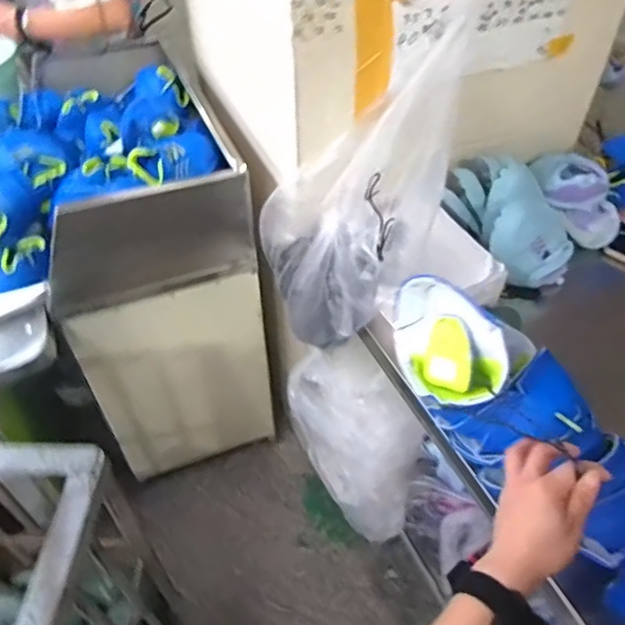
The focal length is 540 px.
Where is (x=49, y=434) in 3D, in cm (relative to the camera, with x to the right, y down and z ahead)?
(-65.3, 30.3, 134.9)

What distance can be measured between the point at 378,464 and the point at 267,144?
649 mm

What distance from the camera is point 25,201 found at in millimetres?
1009

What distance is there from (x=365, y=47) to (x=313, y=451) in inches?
30.96

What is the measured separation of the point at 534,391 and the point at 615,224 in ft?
2.107

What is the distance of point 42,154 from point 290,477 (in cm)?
104.2

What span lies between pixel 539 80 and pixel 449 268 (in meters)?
0.556

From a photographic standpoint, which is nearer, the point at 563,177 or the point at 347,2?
the point at 347,2

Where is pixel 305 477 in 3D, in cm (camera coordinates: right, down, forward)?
(-1.9, 47.5, 156.8)

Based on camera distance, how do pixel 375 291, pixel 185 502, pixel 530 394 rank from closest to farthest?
pixel 530 394 < pixel 375 291 < pixel 185 502

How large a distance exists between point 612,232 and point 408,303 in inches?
22.97

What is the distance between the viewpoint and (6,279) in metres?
1.014

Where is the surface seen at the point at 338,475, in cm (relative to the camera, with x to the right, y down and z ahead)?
(5.4, 33.3, 111.2)

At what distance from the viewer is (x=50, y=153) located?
1085mm

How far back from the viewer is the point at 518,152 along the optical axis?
4.098 feet

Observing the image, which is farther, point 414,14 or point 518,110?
point 518,110

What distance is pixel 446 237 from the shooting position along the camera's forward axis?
90.6cm

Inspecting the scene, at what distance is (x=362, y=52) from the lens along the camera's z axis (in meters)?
0.822

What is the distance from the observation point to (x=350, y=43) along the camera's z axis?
801mm

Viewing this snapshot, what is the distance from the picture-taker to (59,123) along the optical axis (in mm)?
1288

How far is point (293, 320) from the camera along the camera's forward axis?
40.82 inches

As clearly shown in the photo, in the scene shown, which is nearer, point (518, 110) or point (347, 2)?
point (347, 2)

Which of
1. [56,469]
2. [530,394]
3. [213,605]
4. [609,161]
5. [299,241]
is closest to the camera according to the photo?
[530,394]
